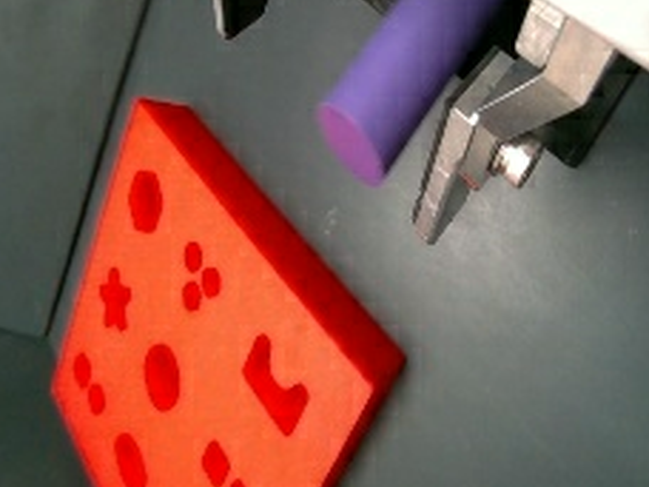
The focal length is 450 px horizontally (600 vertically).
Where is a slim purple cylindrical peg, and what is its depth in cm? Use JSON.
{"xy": [434, 27], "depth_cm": 16.5}
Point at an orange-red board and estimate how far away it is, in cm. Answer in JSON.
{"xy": [214, 380], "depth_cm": 29.0}
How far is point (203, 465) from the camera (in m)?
0.298
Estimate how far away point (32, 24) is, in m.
0.384
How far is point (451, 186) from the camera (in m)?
0.123
